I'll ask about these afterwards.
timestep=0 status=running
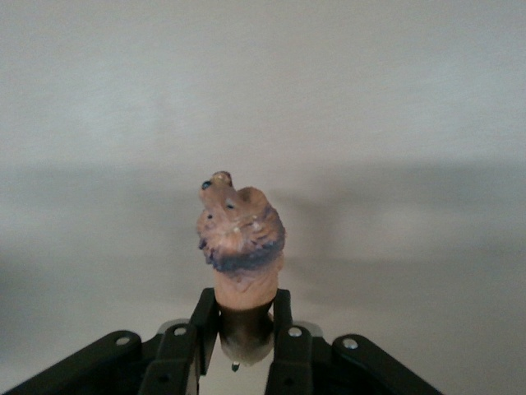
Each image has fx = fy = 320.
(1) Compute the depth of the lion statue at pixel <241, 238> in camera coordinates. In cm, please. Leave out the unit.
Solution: 11.2
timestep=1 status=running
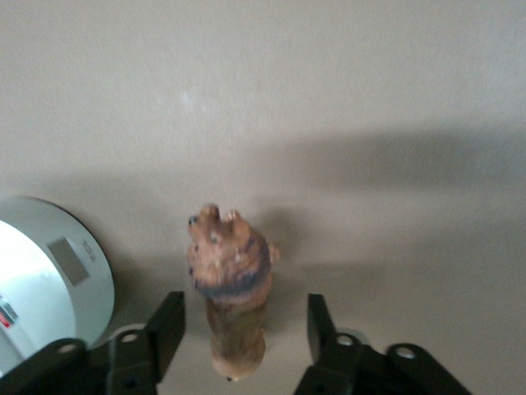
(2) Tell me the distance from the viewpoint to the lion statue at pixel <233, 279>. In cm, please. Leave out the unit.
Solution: 12.2
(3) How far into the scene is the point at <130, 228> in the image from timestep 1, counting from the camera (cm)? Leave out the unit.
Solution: 20.1
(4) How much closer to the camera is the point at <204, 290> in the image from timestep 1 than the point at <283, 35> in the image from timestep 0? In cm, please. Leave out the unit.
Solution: 8.9
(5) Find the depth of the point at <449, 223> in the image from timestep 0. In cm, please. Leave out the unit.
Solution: 22.4
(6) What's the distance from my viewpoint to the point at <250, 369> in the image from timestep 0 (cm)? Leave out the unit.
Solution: 25.7
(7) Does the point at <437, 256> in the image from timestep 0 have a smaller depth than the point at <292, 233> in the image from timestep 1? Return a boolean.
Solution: false
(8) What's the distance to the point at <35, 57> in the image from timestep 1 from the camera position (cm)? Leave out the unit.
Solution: 18.6
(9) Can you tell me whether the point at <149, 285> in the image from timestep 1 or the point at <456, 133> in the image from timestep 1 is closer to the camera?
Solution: point at <456, 133> in the image from timestep 1
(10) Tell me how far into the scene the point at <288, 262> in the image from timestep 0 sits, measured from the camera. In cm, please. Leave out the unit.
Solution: 23.9
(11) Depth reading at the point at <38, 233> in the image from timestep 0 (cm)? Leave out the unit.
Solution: 25.4
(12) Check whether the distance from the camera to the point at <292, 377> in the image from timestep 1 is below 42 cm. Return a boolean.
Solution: true
